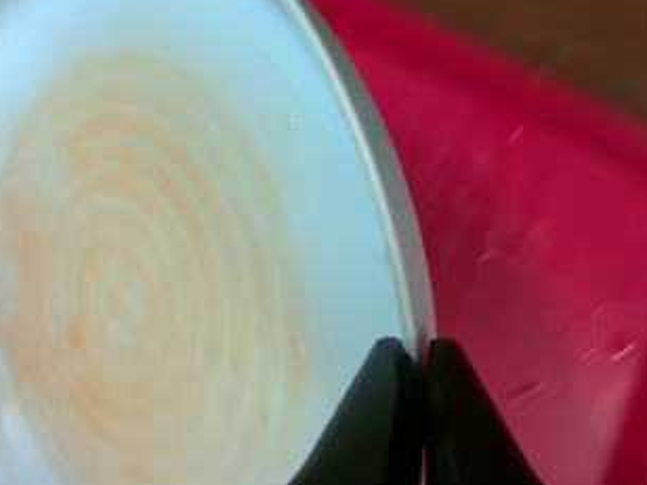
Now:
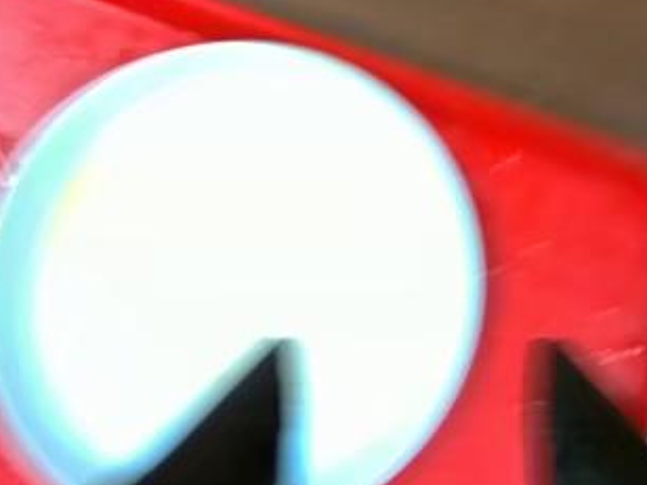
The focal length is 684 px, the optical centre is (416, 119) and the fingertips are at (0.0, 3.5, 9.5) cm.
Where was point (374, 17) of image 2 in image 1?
out of view
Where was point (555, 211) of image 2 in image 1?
[565, 193]
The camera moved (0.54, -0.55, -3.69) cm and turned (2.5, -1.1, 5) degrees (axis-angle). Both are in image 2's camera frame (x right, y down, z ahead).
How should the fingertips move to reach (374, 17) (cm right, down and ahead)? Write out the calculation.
Match in image 1: out of view, so can't triangulate
Depth ≈ 31.5 cm
Right of the camera = (x − centre x) × depth ÷ focal length = (374 − 416) × 31.5 ÷ 684 = -1.9 cm
Down from the camera = (y − centre y) × depth ÷ focal length = (17 − 119) × 31.5 ÷ 684 = -4.7 cm
Offset = (right, down, depth) − fingertips = (-1.9, -4.7, 31.5) − (0.0, 3.5, 9.5) = (-1.9, -8.2, 22.0) cm
Is that point where the fingertips would close? no
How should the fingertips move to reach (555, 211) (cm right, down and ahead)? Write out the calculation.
Match in image 1: (565, 193)
Lens distortion: small
Without the rotation = (565, 193) rotated by (-2.5, 1.1, -5) degrees = (587, 210)
Parallax in x = 587 − 555 = 32 px
Pixels from centre = 587 − 416 = 171 px
Depth = (focal length × move right − pixels from centre × move ahead) ÷ parallax = (684 × 0.54 − 171 × (-3.69)) ÷ 32 = (369.36 − (-630.99)) ÷ 32 = 1000.35 ÷ 32 = 31.3 cm
Right of the camera = (x − centre x) × depth ÷ focal length = (555 − 416) × 31.3 ÷ 684 = 6.4 cm
Down from the camera = (y − centre y) × depth ÷ focal length = (211 − 119) × 31.3 ÷ 684 = 4.2 cm
Offset = (right, down, depth) − fingertips = (6.4, 4.2, 31.3) − (0.0, 3.5, 9.5) = (6.4, 0.7, 21.8) cm
Is that point where the fingertips would close? no
